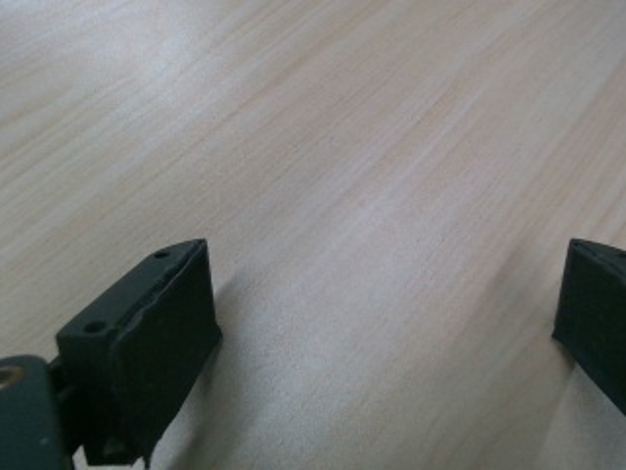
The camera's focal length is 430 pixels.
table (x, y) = (351, 147)
